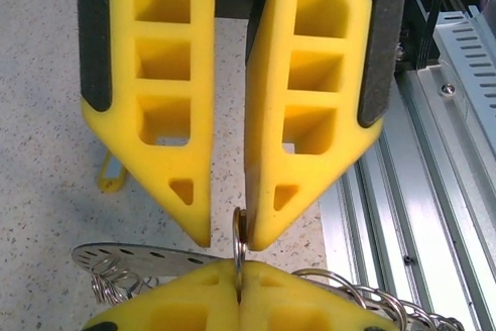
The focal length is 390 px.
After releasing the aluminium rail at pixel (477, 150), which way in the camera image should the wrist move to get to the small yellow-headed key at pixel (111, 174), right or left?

Left.

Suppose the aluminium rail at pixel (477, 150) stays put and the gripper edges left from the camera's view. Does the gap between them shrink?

No.

